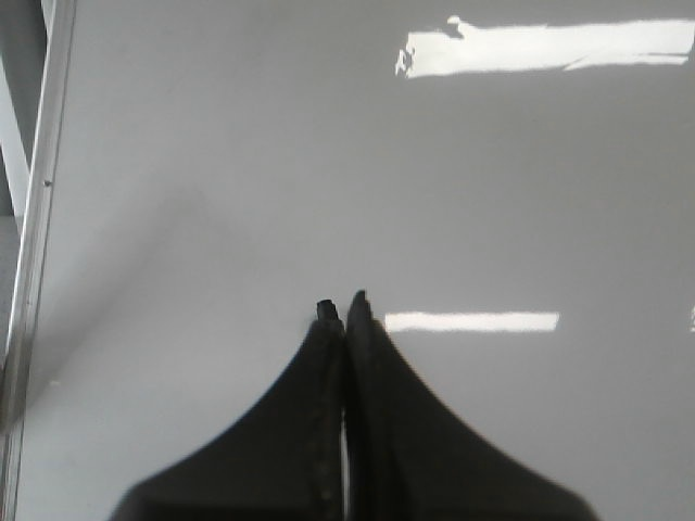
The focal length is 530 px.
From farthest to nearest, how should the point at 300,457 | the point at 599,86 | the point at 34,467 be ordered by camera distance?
the point at 599,86 → the point at 34,467 → the point at 300,457

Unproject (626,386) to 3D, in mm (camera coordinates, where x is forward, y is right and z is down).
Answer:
(434, 224, 122)

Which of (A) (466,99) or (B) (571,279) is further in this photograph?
(A) (466,99)

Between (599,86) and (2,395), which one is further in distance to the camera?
(599,86)

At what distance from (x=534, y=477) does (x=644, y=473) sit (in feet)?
1.444

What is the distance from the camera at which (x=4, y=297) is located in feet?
1.472

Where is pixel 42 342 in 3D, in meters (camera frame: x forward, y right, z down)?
(0.444, -0.253, 0.088)

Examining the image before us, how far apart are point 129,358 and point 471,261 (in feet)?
0.977

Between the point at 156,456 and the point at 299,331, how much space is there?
0.482 ft

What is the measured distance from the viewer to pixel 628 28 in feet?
1.628

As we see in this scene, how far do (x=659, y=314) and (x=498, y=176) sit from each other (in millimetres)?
174

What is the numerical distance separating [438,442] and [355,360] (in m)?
0.039

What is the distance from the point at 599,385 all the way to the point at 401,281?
0.589ft

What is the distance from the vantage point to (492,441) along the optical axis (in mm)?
427

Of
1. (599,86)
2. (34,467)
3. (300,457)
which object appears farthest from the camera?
(599,86)

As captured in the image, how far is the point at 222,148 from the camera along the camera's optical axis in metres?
0.480

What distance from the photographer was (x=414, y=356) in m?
0.442

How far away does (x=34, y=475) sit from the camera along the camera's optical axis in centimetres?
42.3

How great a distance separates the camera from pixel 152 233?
0.464 m

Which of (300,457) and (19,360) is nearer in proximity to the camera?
(300,457)

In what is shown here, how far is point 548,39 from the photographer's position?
0.496m

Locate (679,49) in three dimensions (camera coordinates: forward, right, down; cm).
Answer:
(49.1, 30.3, -17.1)

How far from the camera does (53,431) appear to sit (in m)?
0.430
